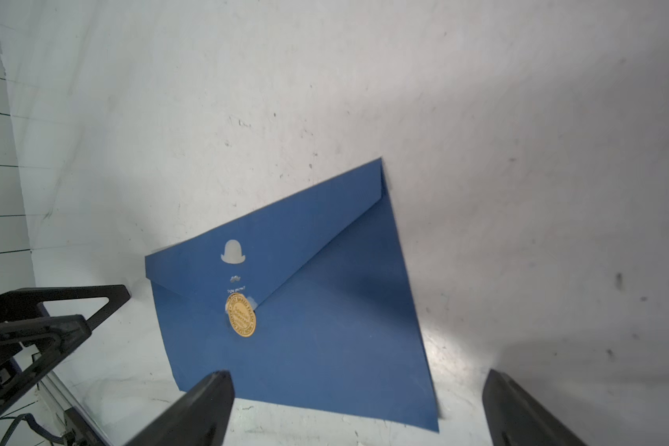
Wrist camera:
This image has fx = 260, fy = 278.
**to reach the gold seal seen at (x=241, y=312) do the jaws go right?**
No

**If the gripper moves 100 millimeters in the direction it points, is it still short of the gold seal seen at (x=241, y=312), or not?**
No

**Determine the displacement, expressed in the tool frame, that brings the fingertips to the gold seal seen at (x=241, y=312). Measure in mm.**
Left 78 millimeters, down 28 millimeters, forward 68 millimeters

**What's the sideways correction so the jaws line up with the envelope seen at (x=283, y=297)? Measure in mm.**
Left 45 millimeters

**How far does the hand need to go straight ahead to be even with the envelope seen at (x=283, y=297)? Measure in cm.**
5.6 centimeters

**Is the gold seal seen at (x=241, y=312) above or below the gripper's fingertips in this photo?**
Above

